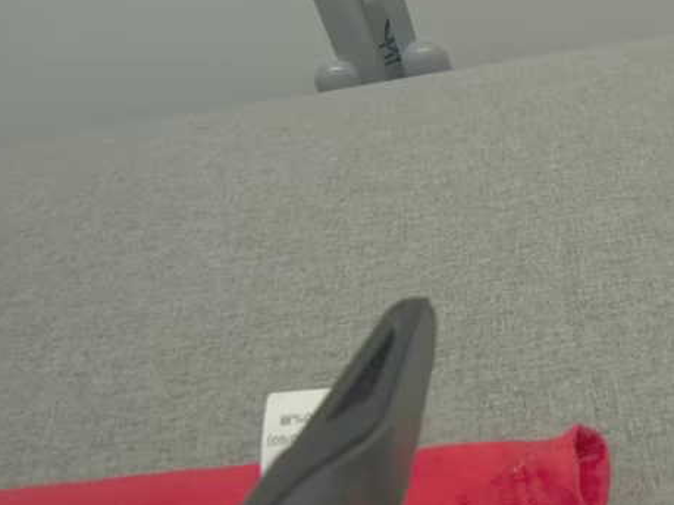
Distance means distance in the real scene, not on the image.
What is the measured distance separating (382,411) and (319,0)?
584mm

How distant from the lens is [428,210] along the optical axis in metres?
0.258

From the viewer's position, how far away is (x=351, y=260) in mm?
249

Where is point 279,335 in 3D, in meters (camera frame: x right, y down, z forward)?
(-0.016, 0.025, 0.233)

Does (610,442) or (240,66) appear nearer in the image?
(610,442)

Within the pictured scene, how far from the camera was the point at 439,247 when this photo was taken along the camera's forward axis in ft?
0.792

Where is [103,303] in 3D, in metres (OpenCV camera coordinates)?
(-0.073, 0.017, 0.272)

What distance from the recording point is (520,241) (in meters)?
0.230

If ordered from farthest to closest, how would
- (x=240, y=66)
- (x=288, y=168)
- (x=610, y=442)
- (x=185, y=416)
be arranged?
(x=240, y=66), (x=288, y=168), (x=185, y=416), (x=610, y=442)

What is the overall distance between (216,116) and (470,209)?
0.168m

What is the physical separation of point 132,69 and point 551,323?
1.845ft

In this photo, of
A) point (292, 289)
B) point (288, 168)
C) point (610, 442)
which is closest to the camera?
point (610, 442)

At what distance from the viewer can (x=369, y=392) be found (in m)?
0.092

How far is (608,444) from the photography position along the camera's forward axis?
0.550ft

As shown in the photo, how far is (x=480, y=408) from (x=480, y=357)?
1.7cm

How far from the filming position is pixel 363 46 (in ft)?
2.137

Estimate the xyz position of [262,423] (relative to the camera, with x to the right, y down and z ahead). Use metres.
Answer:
(-0.019, 0.045, 0.206)

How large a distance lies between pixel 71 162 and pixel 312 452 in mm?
312

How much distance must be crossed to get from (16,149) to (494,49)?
0.386 metres

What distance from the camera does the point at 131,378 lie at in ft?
0.785

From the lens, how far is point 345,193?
0.283 meters

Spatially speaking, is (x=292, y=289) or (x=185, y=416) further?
(x=292, y=289)
